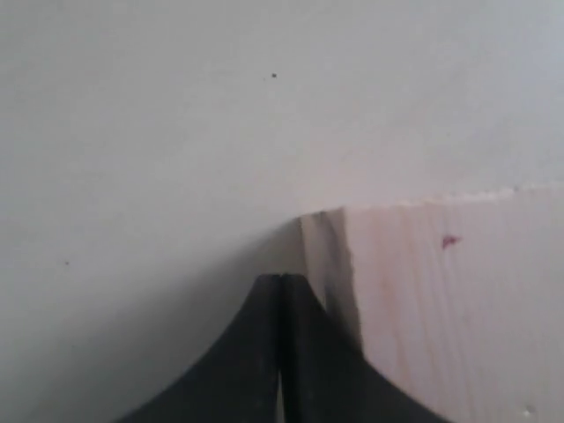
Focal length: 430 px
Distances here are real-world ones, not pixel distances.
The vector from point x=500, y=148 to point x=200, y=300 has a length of 5 inches.
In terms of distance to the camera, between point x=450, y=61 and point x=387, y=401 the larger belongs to point x=450, y=61.
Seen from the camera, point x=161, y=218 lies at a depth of 6 inches.
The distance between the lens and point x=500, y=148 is 7 inches.
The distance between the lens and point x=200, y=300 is 6 inches.
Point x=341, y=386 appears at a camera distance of 3 inches.
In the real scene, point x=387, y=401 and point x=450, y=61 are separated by 6 inches, point to point.
